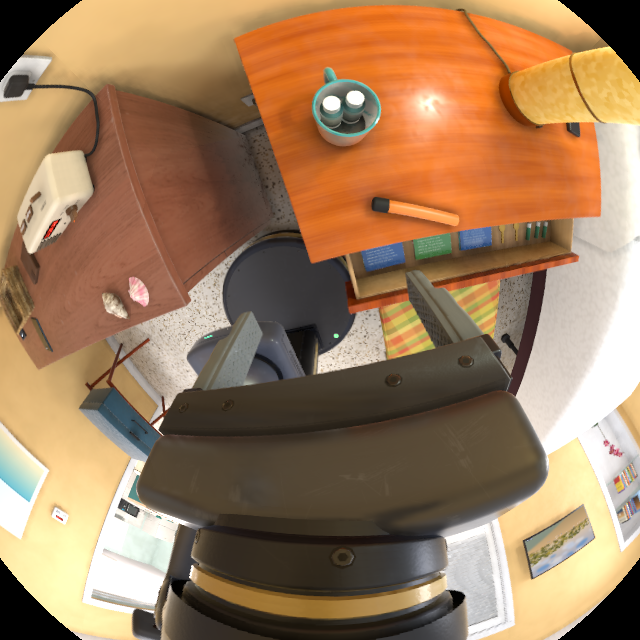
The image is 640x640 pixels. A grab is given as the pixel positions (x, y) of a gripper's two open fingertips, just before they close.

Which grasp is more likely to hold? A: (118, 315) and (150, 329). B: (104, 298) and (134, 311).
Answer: B

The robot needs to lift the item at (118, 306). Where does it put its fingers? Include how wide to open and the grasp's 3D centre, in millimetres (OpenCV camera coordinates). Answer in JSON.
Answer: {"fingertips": [[105, 285], [128, 320]], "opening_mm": 87, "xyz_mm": [-395, -33, 350]}

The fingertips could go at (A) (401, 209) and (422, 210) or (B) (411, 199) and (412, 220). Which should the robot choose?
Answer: B

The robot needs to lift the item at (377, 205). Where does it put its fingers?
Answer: [[413, 222], [417, 198]]

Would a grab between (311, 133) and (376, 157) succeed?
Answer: No

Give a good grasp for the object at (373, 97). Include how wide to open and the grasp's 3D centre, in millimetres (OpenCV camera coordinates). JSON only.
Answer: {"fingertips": [[310, 108], [379, 122]], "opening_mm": 90, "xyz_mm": [32, -261, 225]}

